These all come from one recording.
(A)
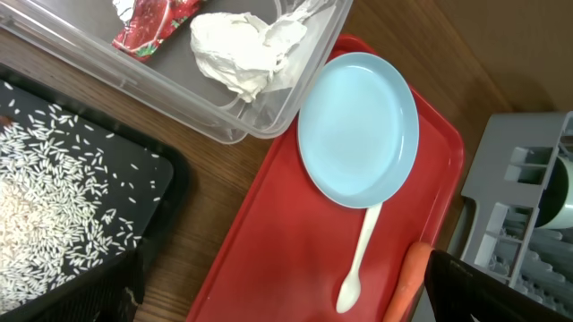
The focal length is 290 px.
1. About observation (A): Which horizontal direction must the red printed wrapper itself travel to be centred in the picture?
right
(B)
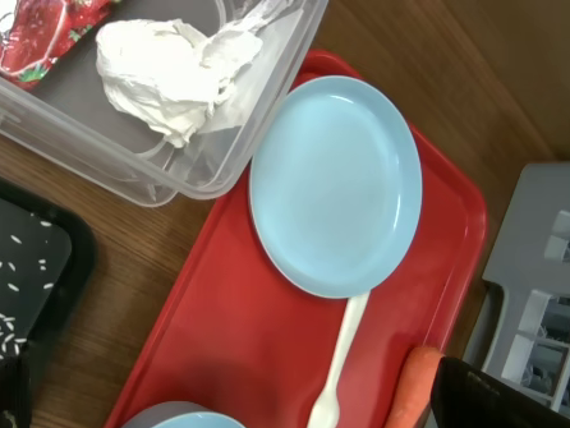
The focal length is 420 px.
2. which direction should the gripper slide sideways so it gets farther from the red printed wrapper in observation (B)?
right
